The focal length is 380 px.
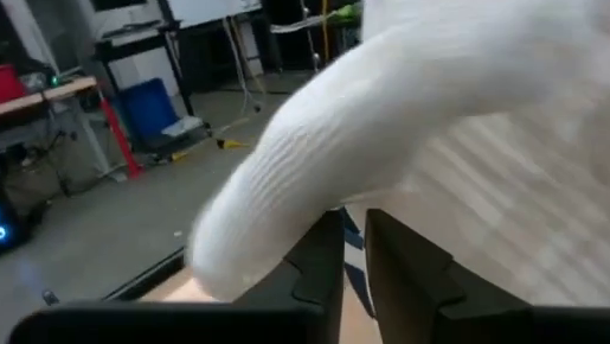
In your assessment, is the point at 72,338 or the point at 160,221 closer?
the point at 72,338

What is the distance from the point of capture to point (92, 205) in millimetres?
2981

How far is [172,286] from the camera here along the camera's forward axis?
18.41 inches

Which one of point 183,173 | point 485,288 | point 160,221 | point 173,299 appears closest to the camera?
point 485,288

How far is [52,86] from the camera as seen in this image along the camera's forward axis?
2990 mm

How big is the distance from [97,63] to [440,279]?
385.0 cm

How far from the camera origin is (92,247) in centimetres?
240.7

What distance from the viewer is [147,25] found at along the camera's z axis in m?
3.30

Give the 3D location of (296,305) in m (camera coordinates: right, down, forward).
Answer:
(-0.001, 0.020, 0.058)

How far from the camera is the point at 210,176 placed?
303.3 centimetres

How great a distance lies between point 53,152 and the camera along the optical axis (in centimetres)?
359.2

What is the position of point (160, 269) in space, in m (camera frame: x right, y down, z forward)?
(-0.182, 0.123, 0.485)

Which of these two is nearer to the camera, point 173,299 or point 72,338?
point 72,338

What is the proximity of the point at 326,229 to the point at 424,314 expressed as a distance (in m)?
0.03

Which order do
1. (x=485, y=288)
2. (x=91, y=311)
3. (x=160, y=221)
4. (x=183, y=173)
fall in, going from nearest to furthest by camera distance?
(x=91, y=311) → (x=485, y=288) → (x=160, y=221) → (x=183, y=173)

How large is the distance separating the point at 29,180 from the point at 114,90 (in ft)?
3.61

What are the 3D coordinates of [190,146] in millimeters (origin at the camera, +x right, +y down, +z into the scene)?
(-1123, -249, 3752)

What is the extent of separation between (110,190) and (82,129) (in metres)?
0.68

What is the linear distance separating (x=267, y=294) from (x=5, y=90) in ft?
11.51

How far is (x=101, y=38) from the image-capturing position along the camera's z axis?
10.408ft

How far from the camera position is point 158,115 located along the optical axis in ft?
12.59

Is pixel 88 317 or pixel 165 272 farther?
pixel 165 272

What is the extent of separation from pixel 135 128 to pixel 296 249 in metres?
3.98
